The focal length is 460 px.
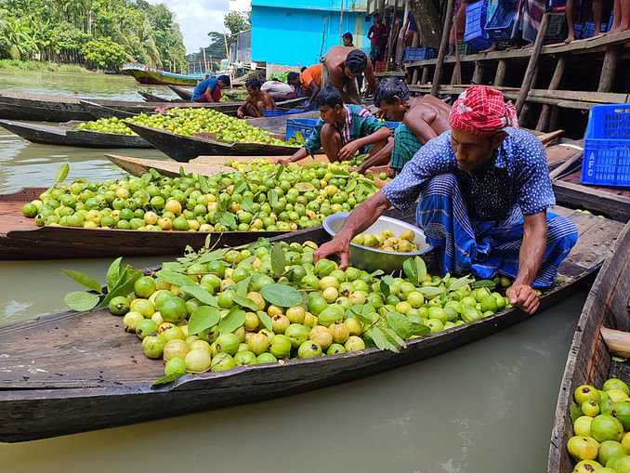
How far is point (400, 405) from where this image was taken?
2378 millimetres

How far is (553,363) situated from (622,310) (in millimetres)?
507

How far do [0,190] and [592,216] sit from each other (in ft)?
22.4

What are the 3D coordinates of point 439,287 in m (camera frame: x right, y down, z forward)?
(0.73, 0.30, 2.70)

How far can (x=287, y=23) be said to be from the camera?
24.9m

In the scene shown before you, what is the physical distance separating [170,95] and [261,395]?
102ft

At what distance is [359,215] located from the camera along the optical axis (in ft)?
9.09

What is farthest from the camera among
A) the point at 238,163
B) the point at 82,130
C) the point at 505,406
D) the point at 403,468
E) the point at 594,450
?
the point at 82,130

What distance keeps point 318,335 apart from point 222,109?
1000 cm

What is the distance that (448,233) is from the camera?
2.99 m

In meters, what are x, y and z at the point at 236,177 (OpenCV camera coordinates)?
(-0.72, -0.53, 4.22)

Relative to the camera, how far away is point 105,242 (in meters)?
3.61

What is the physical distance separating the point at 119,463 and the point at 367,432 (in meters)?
1.12

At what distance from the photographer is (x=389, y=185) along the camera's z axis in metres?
2.78

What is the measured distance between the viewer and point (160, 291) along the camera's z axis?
231 centimetres

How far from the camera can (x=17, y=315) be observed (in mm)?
3160

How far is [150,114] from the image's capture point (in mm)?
10076

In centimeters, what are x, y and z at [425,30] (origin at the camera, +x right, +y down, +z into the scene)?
(229, -428, 974)

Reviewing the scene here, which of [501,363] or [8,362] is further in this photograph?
[501,363]

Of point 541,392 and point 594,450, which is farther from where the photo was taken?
point 541,392

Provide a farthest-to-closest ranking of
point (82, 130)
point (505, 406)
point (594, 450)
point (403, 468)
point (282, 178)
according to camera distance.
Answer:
point (82, 130), point (282, 178), point (505, 406), point (403, 468), point (594, 450)

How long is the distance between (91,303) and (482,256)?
231 centimetres
